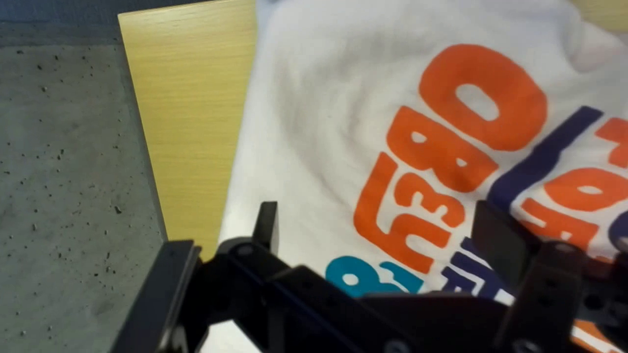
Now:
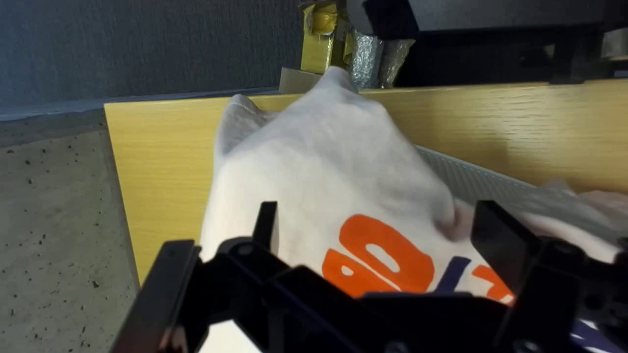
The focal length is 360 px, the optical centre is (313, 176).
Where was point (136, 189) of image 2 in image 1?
[155, 111]
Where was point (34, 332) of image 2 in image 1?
[57, 251]
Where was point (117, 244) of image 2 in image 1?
[138, 171]
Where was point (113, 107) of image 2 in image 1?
[128, 17]
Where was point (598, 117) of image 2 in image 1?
out of view
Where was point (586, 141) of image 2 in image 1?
out of view
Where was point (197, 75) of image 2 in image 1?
hidden
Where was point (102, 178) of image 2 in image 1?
[120, 98]
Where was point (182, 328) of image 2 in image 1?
on the gripper
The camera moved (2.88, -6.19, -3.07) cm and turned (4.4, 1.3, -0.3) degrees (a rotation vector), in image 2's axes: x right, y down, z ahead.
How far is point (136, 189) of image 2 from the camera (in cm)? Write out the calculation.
In image 1: (155, 111)
Lens distortion: small
With the camera's turn undone = (155, 111) rotated by (-4.4, -1.3, 0.3) degrees = (147, 138)
Shift in y = 138 - 189 = -51 px
Pixels from centre = 138 - 176 = -38 px
Depth = (focal length · move down - pixels from centre · move ahead) / shift = (360 · (-6.19) - (-38) · (-3.07)) / (-51) = (-2228.4 - 116.66) / (-51) = -2345.06 / (-51) = 46.0 cm
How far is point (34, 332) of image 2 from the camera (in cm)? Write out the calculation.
In image 1: (57, 251)
Lens distortion: small
With the camera's turn undone = (57, 251) rotated by (-4.4, -1.3, 0.3) degrees = (39, 280)
Shift in y = 280 - 332 = -52 px
Pixels from centre = 280 - 176 = 104 px
Depth = (focal length · move down - pixels from centre · move ahead) / shift = (360 · (-6.19) - 104 · (-3.07)) / (-52) = (-2228.4 - (-319.28)) / (-52) = -1909.12 / (-52) = 36.7 cm
